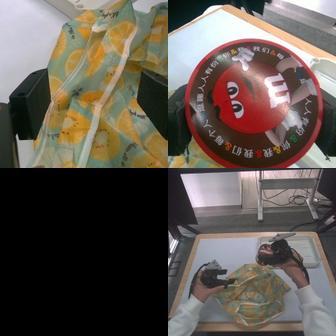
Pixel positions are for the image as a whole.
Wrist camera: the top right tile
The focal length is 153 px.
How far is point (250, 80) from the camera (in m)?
0.08
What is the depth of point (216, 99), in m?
0.08
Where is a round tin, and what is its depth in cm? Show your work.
Location: (254, 105)
Endpoints: (185, 103), (321, 103)
Size in pixels = 321 - 185 = 136 px
Physical size ≈ 6.8 cm
Distance = focal length · physical size / size in pixels = 153 · 6.8 / 136 = 7.6 cm
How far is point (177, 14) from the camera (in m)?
1.22
